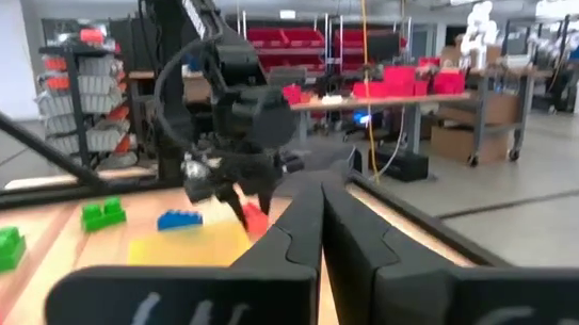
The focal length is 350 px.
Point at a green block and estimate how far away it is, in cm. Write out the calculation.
Location: (7, 244)
Endpoints: (4, 228), (4, 271)
Span in the image = 271 - 228 = 43 px
Actual span: about 5.6 cm
Depth = focal length * actual span / span in the image = 350 * 5.6 / 43 = 45.6 cm
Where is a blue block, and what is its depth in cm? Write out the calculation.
Location: (178, 218)
Endpoints: (157, 221), (199, 215)
Span in the image = sqrt((199 - 157)^2 + (221 - 215)^2) = 42 px
Actual span: about 6.6 cm
Depth = focal length * actual span / span in the image = 350 * 6.6 / 42 = 55.0 cm
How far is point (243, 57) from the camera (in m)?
0.474
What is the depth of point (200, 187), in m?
0.477
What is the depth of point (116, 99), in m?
2.507
